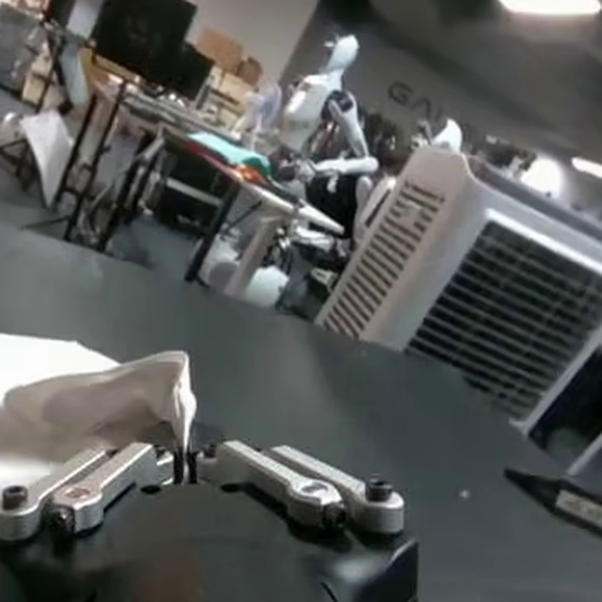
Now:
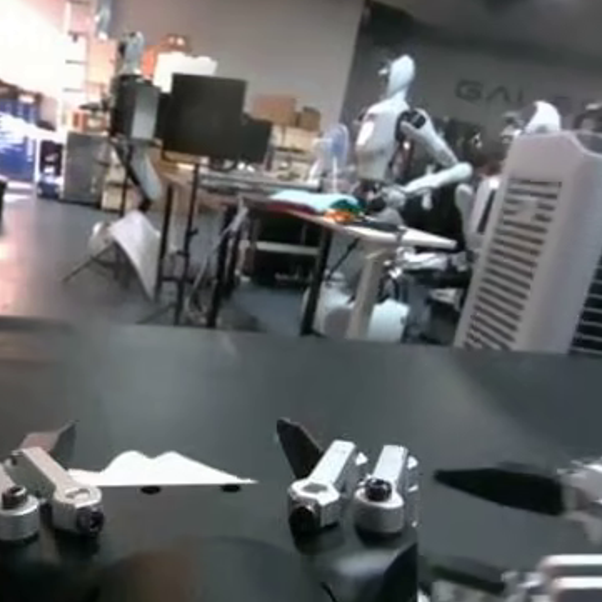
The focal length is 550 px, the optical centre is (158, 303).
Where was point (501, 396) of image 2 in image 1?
[333, 373]
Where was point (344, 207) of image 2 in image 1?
[255, 166]
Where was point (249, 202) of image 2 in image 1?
[167, 135]
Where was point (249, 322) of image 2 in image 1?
[140, 255]
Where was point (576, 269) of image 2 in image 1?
[432, 279]
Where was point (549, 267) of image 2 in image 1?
[412, 272]
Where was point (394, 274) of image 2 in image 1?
[283, 243]
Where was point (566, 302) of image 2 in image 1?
[415, 306]
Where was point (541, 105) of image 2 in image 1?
[450, 124]
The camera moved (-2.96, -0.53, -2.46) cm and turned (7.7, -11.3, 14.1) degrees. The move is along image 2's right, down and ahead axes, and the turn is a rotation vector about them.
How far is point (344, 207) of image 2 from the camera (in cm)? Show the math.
In image 1: (255, 166)
Lens distortion: small
Corrected for the turn = (255, 166) rotated by (-7.7, 11.3, -14.1) degrees = (338, 204)
Disparity in x = 338 - 344 = -6 px, too small to triangulate
Depth ≈ 195.7 cm
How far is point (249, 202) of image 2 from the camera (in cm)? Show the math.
In image 1: (167, 135)
Lens distortion: small
Corrected for the turn = (167, 135) rotated by (-7.7, 11.3, -14.1) degrees = (242, 200)
Disparity in x = 242 - 249 = -7 px, too small to triangulate
Depth ≈ 226.8 cm
